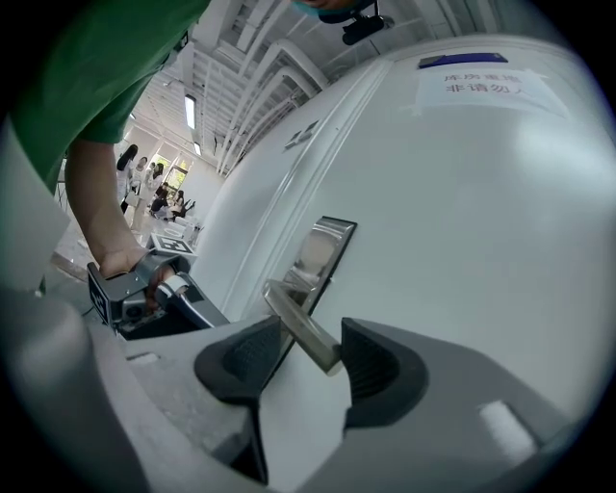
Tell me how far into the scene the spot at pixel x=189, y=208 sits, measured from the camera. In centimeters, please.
370.7
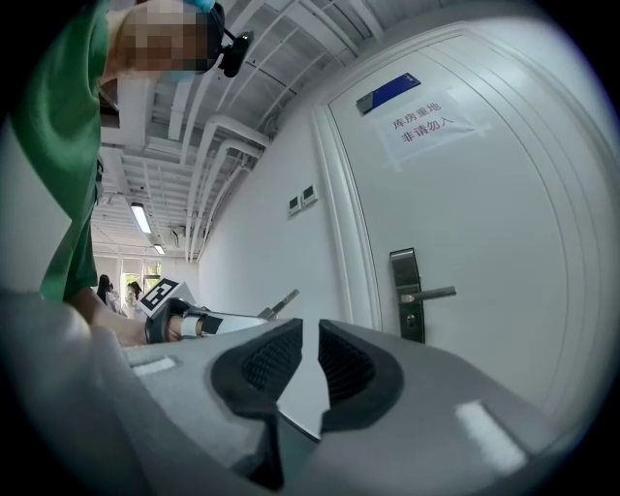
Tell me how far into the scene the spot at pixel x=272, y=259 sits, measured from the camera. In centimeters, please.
85.3
